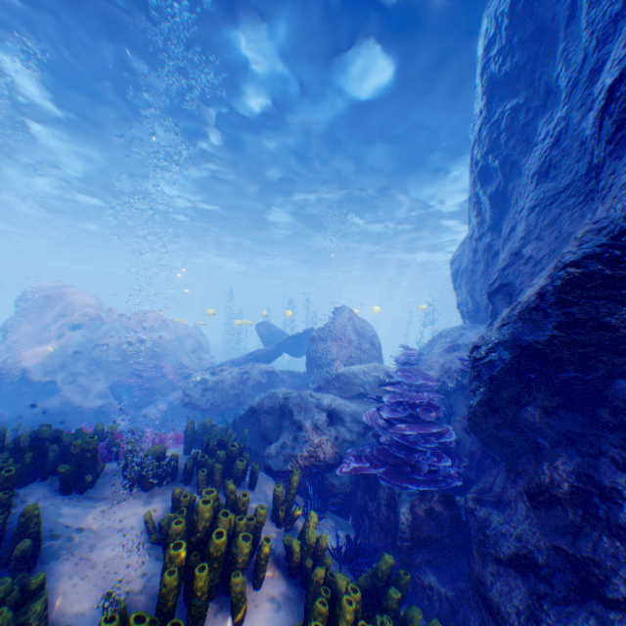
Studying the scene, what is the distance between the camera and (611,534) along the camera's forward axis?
9.20 feet

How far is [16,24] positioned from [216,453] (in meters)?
14.3

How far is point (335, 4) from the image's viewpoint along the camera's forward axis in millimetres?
8242

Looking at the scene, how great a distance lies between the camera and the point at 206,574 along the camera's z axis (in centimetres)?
261

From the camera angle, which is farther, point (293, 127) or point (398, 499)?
point (293, 127)

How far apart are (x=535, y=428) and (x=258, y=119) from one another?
561 inches

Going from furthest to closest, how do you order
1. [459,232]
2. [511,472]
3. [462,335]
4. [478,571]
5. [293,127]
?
[459,232]
[293,127]
[462,335]
[511,472]
[478,571]

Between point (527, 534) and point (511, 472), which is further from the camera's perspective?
point (511, 472)

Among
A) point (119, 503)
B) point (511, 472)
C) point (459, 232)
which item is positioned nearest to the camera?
point (511, 472)

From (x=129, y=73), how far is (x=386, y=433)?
47.5 ft

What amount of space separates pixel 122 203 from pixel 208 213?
21.8 ft

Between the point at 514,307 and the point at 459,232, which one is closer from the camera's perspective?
the point at 514,307

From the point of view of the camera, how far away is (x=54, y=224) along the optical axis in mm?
32406

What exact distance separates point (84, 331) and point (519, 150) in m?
16.7

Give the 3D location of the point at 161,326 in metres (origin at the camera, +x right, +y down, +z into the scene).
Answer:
(-7.68, 0.67, 15.91)

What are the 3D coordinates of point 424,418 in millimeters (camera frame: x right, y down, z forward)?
(1911, 1794, 5340)

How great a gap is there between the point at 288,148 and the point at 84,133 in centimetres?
999

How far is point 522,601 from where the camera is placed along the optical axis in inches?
118

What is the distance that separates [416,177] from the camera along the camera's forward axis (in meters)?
16.7

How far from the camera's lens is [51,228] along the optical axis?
3412 centimetres

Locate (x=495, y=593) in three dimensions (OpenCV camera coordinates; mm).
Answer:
(1896, 2913, 3254)

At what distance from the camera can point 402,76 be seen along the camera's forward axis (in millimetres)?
10344

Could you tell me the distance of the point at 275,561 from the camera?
362cm
